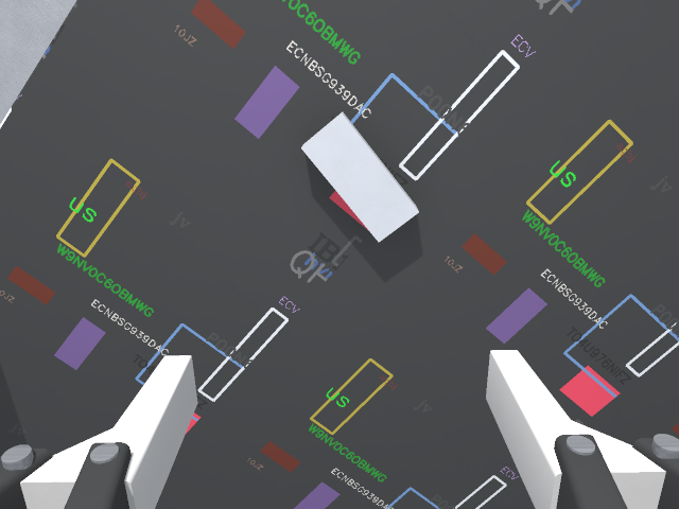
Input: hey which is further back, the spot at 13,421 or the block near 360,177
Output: The spot at 13,421 is more distant.
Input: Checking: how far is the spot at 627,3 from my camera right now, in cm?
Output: Around 34.8 centimeters.
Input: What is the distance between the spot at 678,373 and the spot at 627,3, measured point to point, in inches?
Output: That's roughly 11.6 inches.
